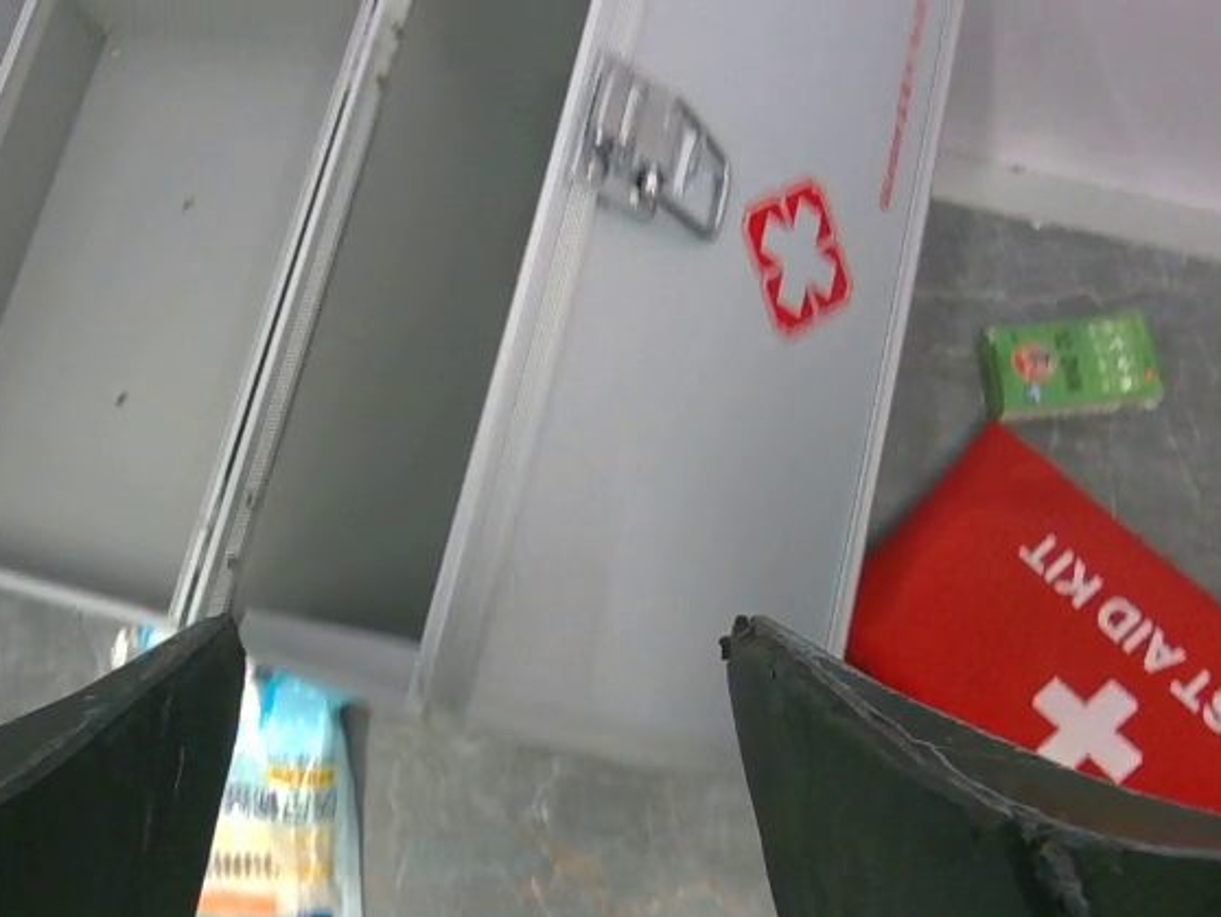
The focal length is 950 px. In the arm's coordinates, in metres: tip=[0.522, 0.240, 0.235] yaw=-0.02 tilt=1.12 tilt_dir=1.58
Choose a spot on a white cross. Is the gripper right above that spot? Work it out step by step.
White cross: at (1086, 738)
Going straight down, the gripper lands at: (495, 654)
Gap right in the image ≈ 0.190 m
Gap up in the image ≈ -0.014 m
Image right, in the arm's axes = (cos(yaw), sin(yaw)) = (cos(-0.02), sin(-0.02)) = (1.000, -0.020)
Image up, in the arm's axes = (-sin(yaw), cos(yaw)) = (0.020, 1.000)
Move = gap right × image right + gap up × image up = 0.190 × (1.000, -0.020) + (-0.014) × (0.020, 1.000) = (0.190, -0.018) m
Goal = tip + move = (0.522, 0.240) + (0.190, -0.018) = (0.712, 0.222) m
Distance to move = √(0.190² + (-0.018)²) = 0.191 m
Lined up (within 0.02 m)? 0.191 ≥ 0.02, so no
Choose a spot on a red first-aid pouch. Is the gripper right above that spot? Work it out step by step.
Red first-aid pouch: at (1033, 624)
Going straight down, the gripper lands at: (495, 654)
Gap right in the image ≈ 0.178 m
Gap up in the image ≈ 0.025 m
Image right, in the arm's axes = (cos(yaw), sin(yaw)) = (cos(-0.02), sin(-0.02)) = (1.000, -0.020)
Image up, in the arm's axes = (-sin(yaw), cos(yaw)) = (0.020, 1.000)
Move = gap right × image right + gap up × image up = 0.178 × (1.000, -0.020) + 0.025 × (0.020, 1.000) = (0.178, 0.021) m
Goal = tip + move = (0.522, 0.240) + (0.178, 0.021) = (0.700, 0.261) m
Distance to move = √(0.178² + 0.021²) = 0.179 m
Lined up (within 0.02 m)? 0.179 ≥ 0.02, so no
